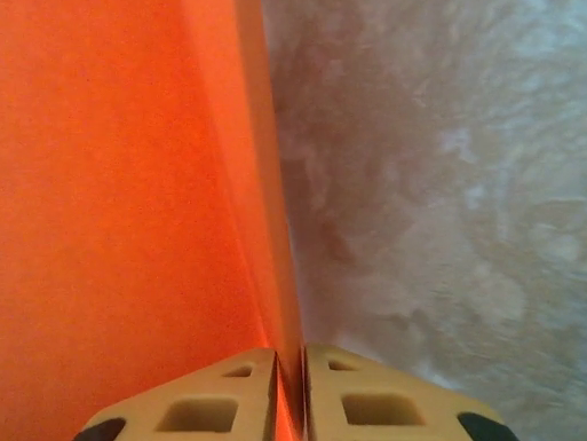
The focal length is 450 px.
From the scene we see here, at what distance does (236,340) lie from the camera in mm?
117

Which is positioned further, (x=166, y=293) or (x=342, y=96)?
(x=166, y=293)

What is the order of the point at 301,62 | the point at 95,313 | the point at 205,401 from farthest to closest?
the point at 95,313
the point at 301,62
the point at 205,401

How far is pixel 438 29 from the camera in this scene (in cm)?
7.3

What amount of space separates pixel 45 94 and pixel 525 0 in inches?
3.89

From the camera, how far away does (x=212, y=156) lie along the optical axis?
10.4 cm

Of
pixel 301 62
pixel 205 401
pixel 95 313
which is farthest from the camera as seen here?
pixel 95 313

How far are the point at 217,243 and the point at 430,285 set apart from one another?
0.051 m

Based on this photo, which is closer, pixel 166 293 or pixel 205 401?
pixel 205 401

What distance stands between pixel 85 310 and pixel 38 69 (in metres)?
0.060

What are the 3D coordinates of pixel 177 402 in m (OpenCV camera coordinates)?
(-0.018, 0.029, 0.071)

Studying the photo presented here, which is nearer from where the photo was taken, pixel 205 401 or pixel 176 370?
pixel 205 401

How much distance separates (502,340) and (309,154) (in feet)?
0.173

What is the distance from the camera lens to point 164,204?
10.7 centimetres

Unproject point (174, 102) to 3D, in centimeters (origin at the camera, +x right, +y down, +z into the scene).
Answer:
(-2.7, -2.7, 10.1)

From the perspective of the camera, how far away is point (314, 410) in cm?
6.8

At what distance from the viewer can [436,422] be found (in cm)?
6.3

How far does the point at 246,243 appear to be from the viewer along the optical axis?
0.107 metres

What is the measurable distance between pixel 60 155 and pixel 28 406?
7.0cm

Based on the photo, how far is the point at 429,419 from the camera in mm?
65

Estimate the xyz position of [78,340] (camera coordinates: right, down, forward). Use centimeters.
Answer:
(-5.6, 3.1, 11.6)

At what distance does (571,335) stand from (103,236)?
9.9cm

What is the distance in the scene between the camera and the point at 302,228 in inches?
4.21
